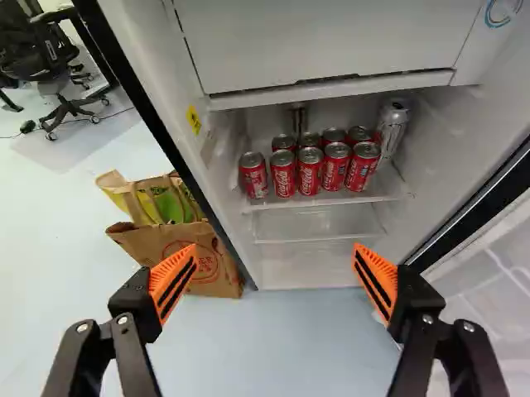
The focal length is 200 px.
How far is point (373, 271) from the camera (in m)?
0.14
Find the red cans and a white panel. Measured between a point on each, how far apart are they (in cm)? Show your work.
Red cans: at (309, 171), depth ≈ 41.1 cm
White panel: at (323, 42), depth ≈ 22.6 cm
Offset in the image plane ≈ 11.9 cm
Depth offset = 41.1 - 22.6 = 18.5 cm
Total distance = √(offset in the image plane² + depth offset²) = √(11.9² + 18.5²) = 22.0 cm
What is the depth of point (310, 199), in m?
0.46
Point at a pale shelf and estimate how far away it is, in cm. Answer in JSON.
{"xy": [330, 199], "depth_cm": 45.6}
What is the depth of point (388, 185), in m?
0.47
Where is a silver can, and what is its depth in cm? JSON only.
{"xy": [392, 126], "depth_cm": 40.9}
